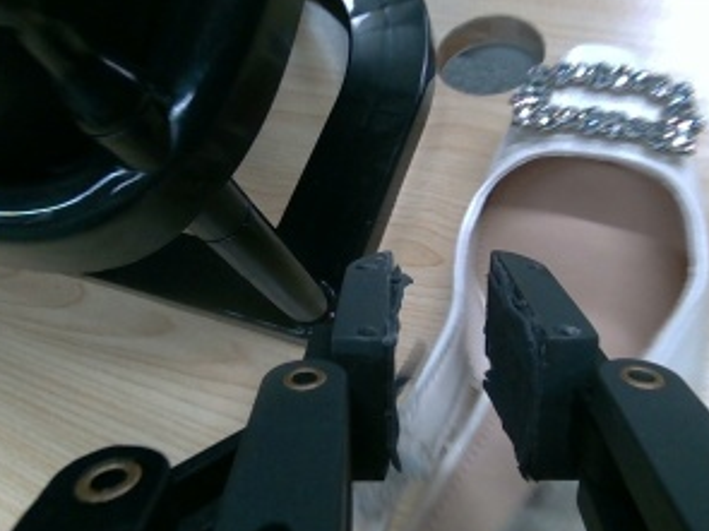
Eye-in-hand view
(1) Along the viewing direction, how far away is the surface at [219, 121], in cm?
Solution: roughly 10.8 centimeters
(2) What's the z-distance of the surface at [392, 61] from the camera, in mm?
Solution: roughly 235 millimeters
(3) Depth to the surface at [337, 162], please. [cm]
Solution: roughly 21.9 centimeters
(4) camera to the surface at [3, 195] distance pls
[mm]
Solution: roughly 115 millimeters
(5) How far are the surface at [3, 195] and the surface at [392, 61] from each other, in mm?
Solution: roughly 170 millimeters
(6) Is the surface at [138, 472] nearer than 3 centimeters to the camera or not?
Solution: no
